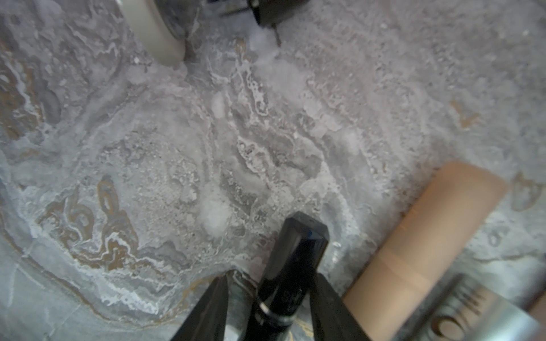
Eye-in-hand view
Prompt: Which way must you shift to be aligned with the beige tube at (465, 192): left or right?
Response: right

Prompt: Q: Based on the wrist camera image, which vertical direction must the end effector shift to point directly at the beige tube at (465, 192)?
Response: up

